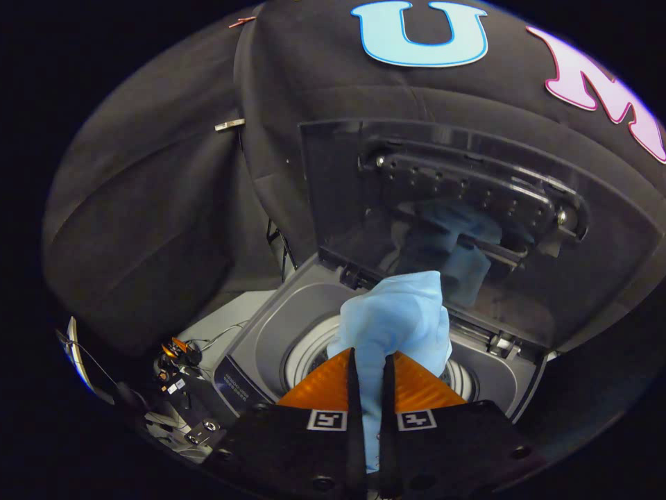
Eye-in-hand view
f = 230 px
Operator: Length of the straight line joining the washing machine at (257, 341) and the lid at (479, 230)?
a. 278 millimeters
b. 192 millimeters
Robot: a
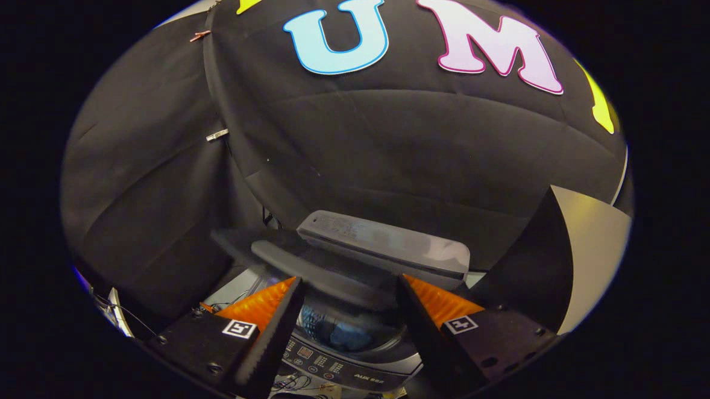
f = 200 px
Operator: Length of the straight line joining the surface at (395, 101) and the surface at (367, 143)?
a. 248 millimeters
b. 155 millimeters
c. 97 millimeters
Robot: b
